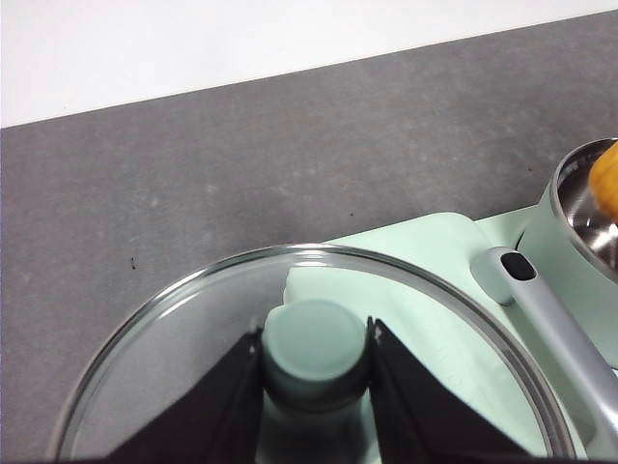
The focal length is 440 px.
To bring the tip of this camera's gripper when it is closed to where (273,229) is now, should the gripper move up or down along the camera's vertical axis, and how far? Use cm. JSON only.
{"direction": "up", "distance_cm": 3.3}

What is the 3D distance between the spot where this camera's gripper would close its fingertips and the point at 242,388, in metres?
0.04

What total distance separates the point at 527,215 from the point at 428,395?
1.227 feet

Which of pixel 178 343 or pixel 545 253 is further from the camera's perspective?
pixel 545 253

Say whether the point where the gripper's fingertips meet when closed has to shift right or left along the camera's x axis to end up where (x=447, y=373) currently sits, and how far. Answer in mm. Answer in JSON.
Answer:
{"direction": "right", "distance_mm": 49}

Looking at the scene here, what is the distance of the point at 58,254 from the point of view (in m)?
0.45

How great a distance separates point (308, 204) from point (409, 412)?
42.2 cm

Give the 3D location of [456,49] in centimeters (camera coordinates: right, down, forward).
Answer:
(21.8, -28.5, 68.7)

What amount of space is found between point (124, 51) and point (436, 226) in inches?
17.71

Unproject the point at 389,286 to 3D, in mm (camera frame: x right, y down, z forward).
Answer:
(31, 23, 184)

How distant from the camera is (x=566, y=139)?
0.56 m

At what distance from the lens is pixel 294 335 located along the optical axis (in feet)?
0.36

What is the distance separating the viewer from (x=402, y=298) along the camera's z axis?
181 millimetres

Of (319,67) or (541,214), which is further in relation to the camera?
(319,67)

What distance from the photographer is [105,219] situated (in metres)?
0.48

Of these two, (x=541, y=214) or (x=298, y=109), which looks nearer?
(x=541, y=214)

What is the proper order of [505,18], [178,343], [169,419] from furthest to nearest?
[505,18] > [178,343] > [169,419]

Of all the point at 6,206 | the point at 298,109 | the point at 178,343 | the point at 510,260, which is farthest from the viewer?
the point at 298,109

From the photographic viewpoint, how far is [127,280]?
16.99 inches

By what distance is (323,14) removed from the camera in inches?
23.71

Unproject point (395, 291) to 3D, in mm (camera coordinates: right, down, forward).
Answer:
(33, 25, 183)

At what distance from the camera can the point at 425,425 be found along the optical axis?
73 millimetres

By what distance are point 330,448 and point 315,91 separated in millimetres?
570

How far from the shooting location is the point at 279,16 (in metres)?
0.58

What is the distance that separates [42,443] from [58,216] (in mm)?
242

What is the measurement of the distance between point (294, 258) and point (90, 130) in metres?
0.50

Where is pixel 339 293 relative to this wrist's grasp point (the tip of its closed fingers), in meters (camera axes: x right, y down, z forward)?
(0.009, -0.004, 0.064)
